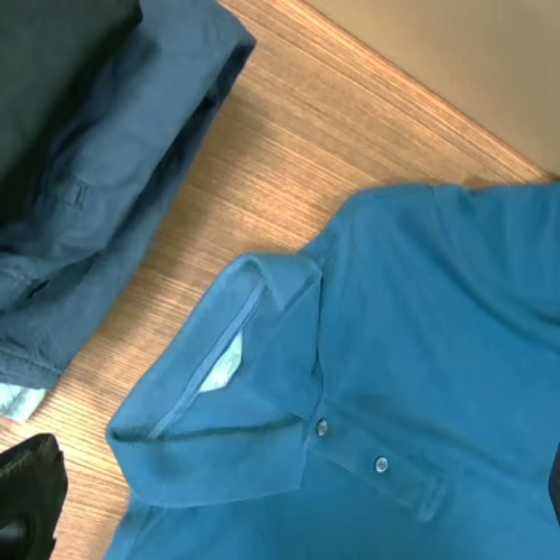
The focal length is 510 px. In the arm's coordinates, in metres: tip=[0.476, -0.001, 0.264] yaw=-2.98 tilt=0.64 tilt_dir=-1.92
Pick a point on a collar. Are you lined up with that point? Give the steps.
Collar: pixel (234, 374)
Where the gripper would land, going straight down: (176, 362)
Offset right in the picture ≈ 0.041 m
Offset up in the picture ≈ -0.009 m
Picture right, in the arm's axes = (cos(yaw), sin(yaw)) = (cos(-2.98), sin(-2.98)) = (-0.987, -0.161)
Picture up, in the arm's axes = (-sin(yaw), cos(yaw)) = (0.161, -0.987)
Move = offset right × picture right + offset up × picture up = 0.041 × (-0.987, -0.161) + (-0.009) × (0.161, -0.987) = (-0.042, 0.002) m
New position = tip + move = (0.476, -0.001) + (-0.042, 0.002) = (0.434, 0.001) m
Distance to move = √((-0.042)² + 0.002²) = 0.042 m
Lined up (within 0.02 m)? 0.042 ≥ 0.02, so no
